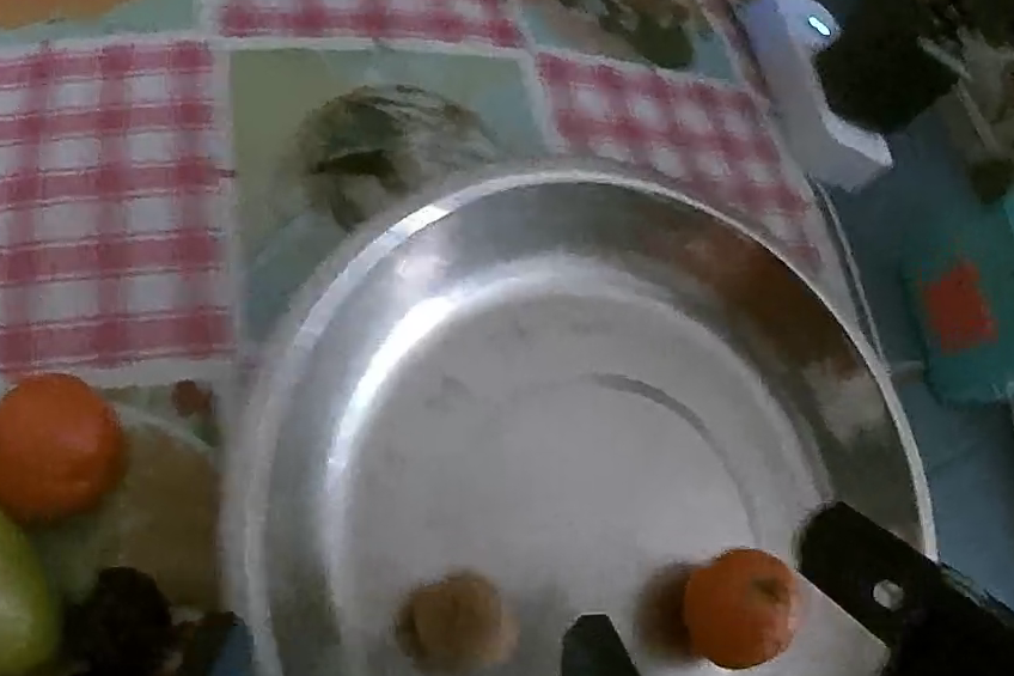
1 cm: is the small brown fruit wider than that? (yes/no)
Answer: yes
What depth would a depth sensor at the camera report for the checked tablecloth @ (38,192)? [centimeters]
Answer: around 19.8 cm
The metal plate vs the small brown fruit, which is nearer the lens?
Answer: the small brown fruit
